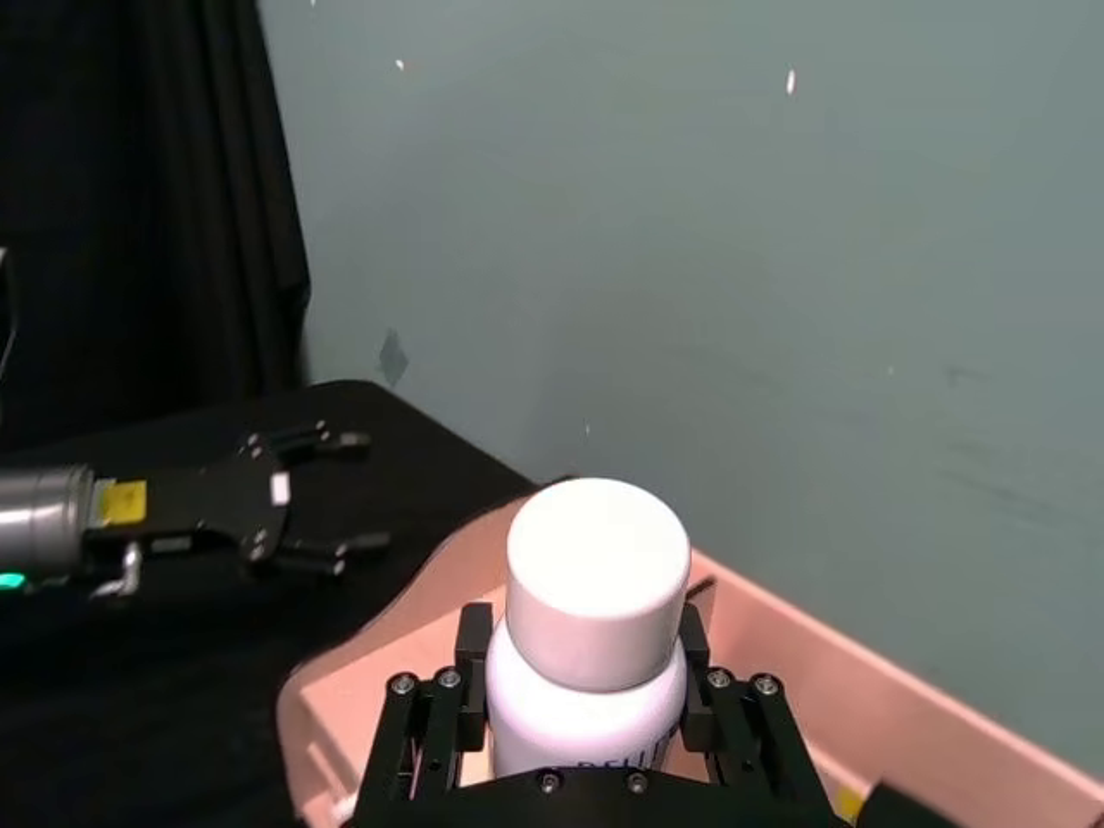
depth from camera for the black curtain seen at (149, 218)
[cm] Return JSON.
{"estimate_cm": 90.3}
